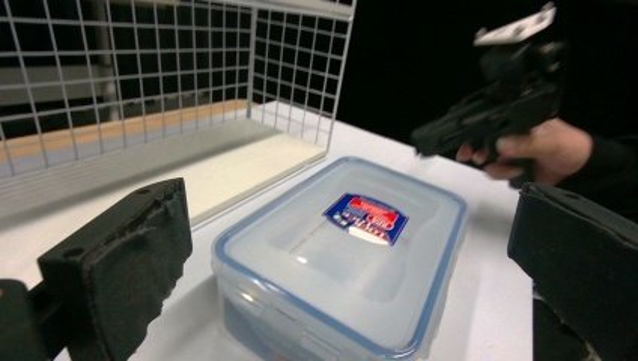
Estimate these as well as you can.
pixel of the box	<342, 250>
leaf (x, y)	Leaf not found
